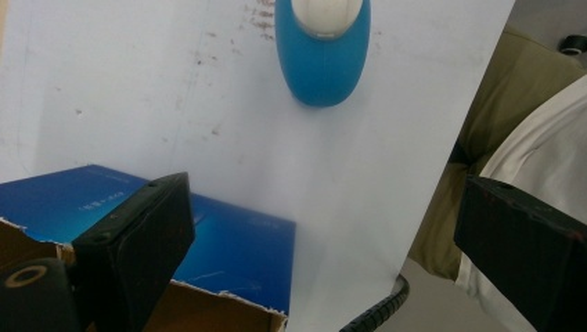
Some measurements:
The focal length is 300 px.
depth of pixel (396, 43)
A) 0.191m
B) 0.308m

B

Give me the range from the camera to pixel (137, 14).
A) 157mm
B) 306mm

B

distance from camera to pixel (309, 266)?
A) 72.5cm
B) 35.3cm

B

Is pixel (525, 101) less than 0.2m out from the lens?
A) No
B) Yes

A

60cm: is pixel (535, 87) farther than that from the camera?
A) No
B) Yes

A

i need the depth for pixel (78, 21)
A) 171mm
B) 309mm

B

